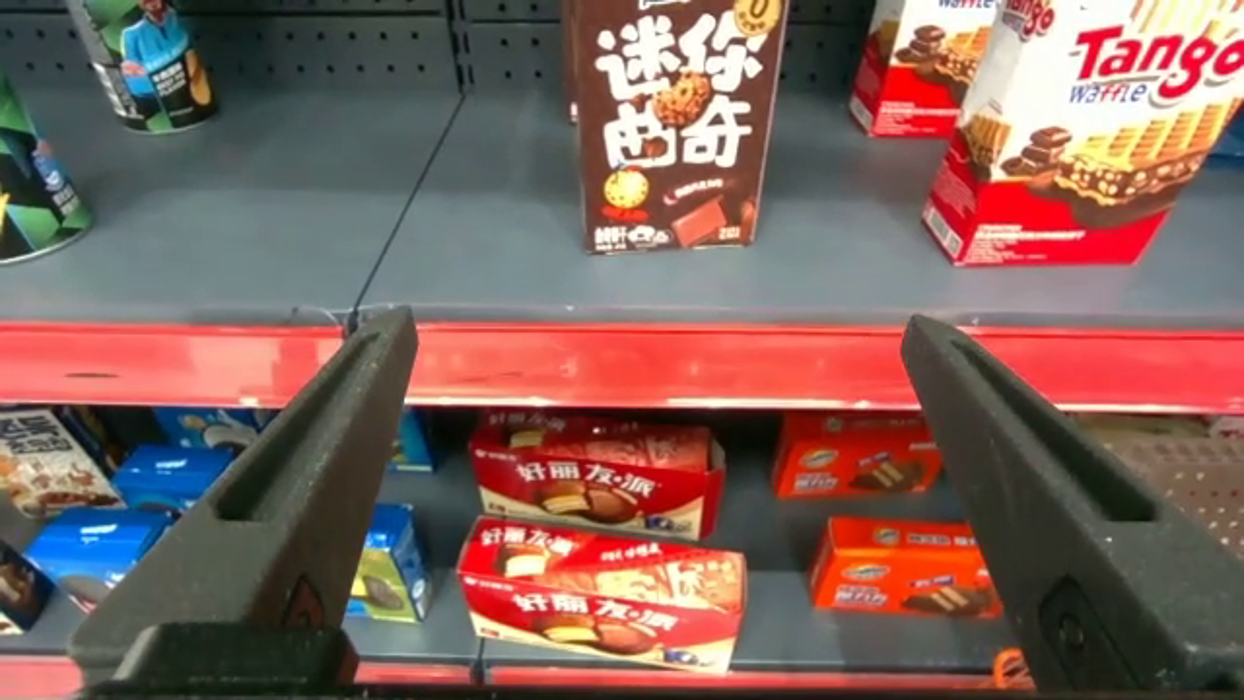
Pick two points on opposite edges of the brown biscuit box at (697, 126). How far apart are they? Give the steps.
Real span: about 8.9 cm
Edge pixels: (580, 126), (770, 126)
Span in the image = 770 - 580 = 190 px
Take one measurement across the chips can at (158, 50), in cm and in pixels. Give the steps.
Real span: about 6.2 cm
Edge pixels: (100, 77), (190, 36)
Span in the image = sqrt((190 - 100)^2 + (77 - 36)^2) = 99 px
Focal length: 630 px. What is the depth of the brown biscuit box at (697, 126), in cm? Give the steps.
Distance = focal length * real span / span in the image = 630 * 8.9 / 190 = 29.5 cm
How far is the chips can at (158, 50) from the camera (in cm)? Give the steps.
Distance = focal length * real span / span in the image = 630 * 6.2 / 99 = 39.5 cm
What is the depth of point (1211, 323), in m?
0.289
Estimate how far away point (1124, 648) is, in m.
0.069
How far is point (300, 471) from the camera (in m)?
0.083
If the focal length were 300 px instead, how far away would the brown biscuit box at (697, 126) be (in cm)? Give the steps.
Distance = focal length * real span / span in the image = 300 * 8.9 / 190 = 14.1 cm
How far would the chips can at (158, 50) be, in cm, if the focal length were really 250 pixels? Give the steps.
Distance = focal length * real span / span in the image = 250 * 6.2 / 99 = 15.7 cm
